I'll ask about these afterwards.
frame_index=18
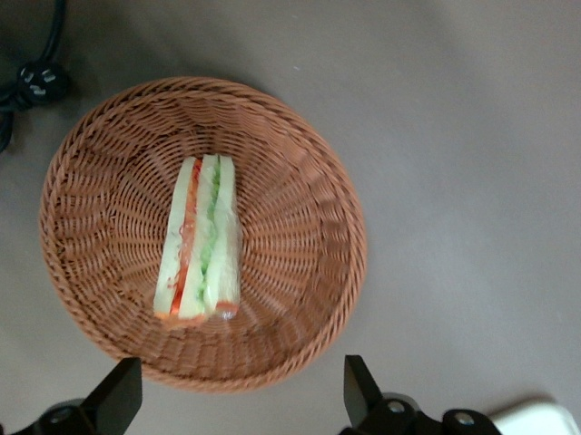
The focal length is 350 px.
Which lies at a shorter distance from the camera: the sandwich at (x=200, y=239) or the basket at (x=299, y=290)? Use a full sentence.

Of the sandwich at (x=200, y=239) and the basket at (x=299, y=290), the one in front from the camera's view is the sandwich.

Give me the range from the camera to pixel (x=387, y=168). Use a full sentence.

From the lens, pixel (x=387, y=168) is about 0.339 metres away.

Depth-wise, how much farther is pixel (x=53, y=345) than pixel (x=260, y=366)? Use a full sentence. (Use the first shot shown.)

With pixel (x=260, y=366) set to zero depth, pixel (x=53, y=345) sits at 0.061 metres.

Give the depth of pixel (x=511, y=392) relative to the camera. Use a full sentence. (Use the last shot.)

Pixel (x=511, y=392) lies at roughly 0.395 metres from the camera.

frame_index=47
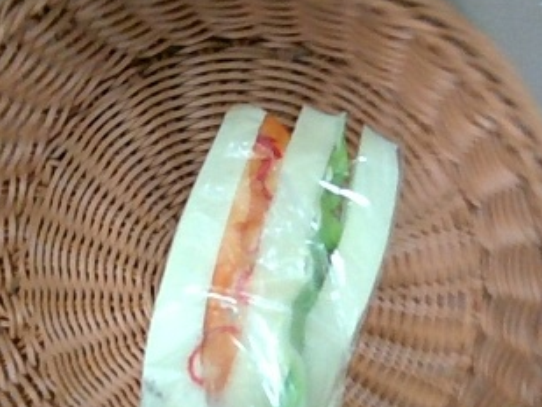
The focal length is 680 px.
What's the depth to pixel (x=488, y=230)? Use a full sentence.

Relative to the camera, pixel (x=488, y=230) sits at a depth of 0.271 metres.

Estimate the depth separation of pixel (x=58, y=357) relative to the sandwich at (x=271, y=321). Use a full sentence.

Seen from the camera, pixel (x=58, y=357) lies further off than the sandwich at (x=271, y=321) by about 0.209 metres.

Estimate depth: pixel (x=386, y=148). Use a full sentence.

In this image, the depth of pixel (x=386, y=148) is roughly 0.148 metres.

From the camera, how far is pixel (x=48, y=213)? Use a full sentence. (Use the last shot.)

The distance from the camera to pixel (x=48, y=213) comes out to 0.327 metres.

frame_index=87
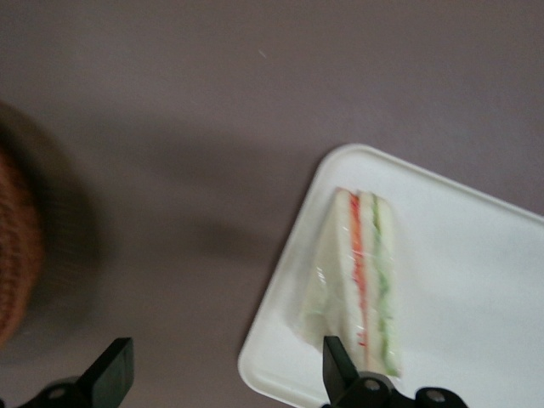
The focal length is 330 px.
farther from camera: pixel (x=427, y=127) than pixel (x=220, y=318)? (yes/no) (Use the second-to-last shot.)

yes

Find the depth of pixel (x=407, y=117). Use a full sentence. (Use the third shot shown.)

Pixel (x=407, y=117) sits 0.285 metres from the camera.

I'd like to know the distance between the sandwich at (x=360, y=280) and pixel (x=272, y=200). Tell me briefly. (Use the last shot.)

Straight-line distance, the sandwich at (x=360, y=280) to pixel (x=272, y=200): 0.107 metres.

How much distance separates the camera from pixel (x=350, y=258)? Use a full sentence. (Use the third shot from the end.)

The picture puts pixel (x=350, y=258) at a depth of 0.304 metres.

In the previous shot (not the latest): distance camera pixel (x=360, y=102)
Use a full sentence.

Pixel (x=360, y=102) has a depth from the camera of 0.283 metres.

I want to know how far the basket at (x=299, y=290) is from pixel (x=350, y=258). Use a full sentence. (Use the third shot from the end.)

The segment joining the basket at (x=299, y=290) and pixel (x=350, y=258) has a length of 0.082 metres.

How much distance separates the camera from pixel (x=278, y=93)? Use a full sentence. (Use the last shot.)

Seen from the camera, pixel (x=278, y=93) lies at a depth of 0.289 metres.

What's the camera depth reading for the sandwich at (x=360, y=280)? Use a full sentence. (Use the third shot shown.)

The depth of the sandwich at (x=360, y=280) is 0.261 metres.

